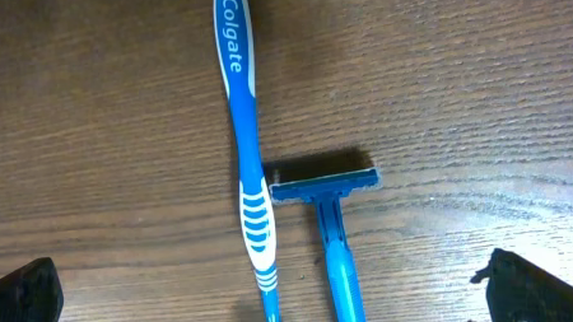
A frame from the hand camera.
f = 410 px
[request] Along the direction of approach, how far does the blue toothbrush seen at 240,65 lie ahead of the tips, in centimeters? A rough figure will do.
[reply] 7
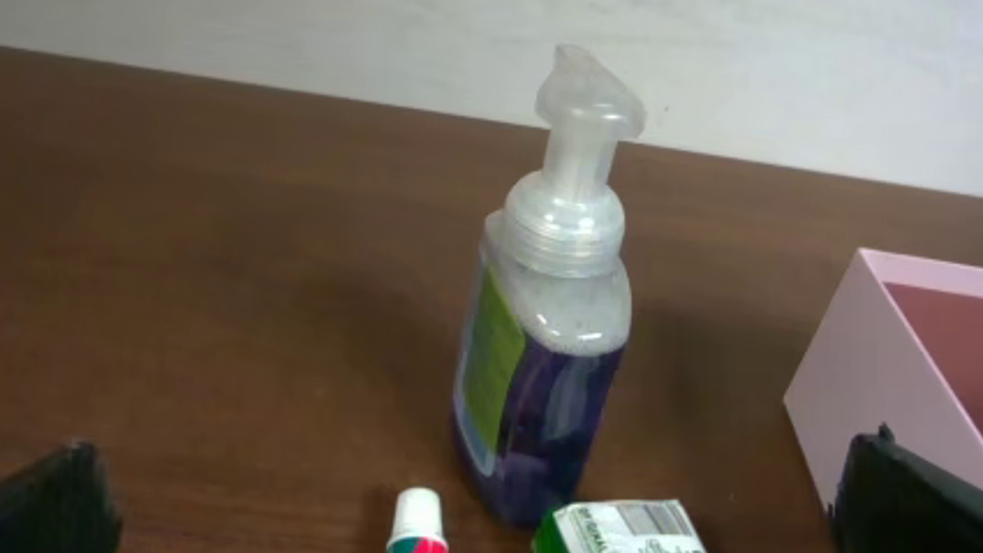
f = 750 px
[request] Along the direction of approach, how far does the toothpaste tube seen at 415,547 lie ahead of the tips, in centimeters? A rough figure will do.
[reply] 10
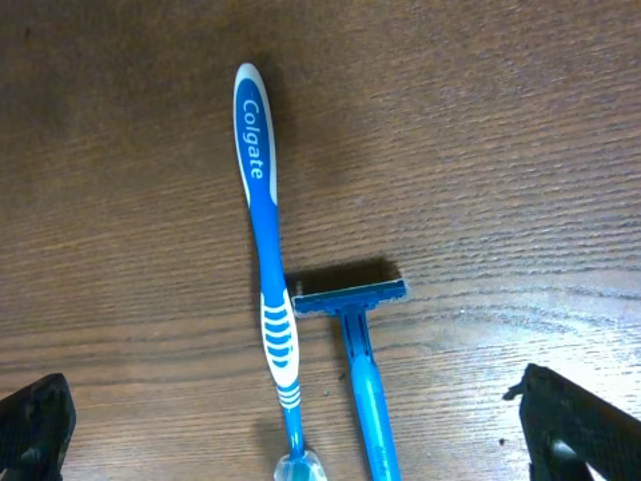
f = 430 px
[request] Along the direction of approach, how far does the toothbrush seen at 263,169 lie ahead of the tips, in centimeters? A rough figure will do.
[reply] 7
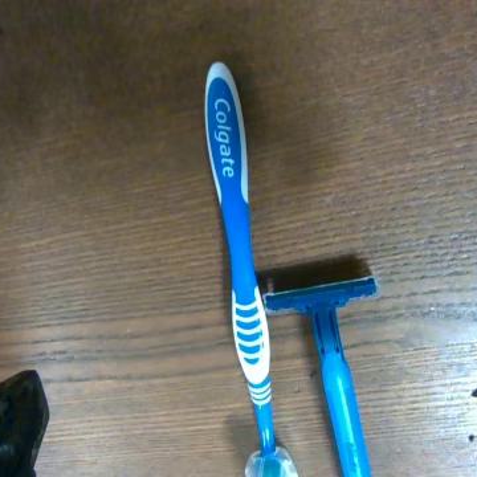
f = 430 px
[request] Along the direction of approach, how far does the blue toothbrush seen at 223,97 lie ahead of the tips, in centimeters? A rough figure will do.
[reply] 8
